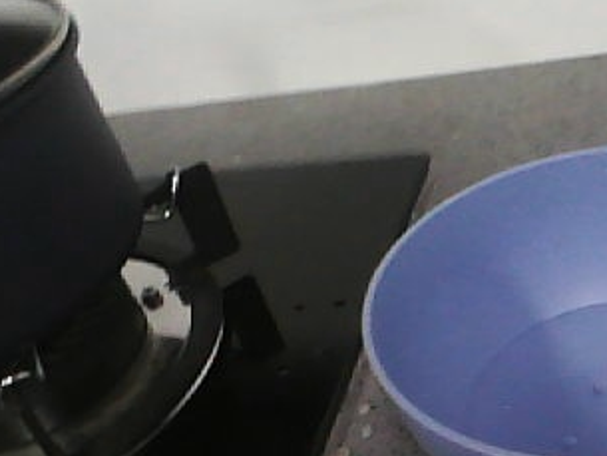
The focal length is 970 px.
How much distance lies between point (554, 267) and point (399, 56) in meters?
0.289

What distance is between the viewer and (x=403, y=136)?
550mm

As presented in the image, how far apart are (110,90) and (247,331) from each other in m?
0.315

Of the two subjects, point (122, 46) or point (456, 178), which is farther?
point (122, 46)

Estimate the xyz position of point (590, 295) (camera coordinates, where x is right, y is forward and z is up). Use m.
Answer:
(0.105, 0.348, -0.025)

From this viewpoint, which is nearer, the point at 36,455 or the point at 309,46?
the point at 36,455

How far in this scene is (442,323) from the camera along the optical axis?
336mm

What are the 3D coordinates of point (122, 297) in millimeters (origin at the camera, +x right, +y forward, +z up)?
(-76, 424, -30)

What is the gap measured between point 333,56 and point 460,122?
4.54 inches

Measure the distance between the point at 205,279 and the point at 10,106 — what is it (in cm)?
15.2

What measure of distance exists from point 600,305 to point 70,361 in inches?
8.10

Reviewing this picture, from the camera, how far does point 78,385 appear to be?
39.7cm

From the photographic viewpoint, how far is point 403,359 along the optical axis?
315 mm

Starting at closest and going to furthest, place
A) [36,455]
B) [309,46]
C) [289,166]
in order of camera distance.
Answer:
[36,455], [289,166], [309,46]

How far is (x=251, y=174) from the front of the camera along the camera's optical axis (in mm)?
550

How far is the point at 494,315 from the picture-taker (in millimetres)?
347

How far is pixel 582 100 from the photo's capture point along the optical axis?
20.60 inches

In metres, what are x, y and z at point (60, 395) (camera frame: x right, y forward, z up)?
(-0.094, 0.393, -0.066)

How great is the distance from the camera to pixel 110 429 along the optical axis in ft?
1.277

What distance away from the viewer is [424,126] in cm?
55.2

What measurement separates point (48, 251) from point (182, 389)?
85 millimetres

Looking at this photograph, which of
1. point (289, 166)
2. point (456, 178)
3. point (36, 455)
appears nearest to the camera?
point (36, 455)

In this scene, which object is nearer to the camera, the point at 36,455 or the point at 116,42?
the point at 36,455
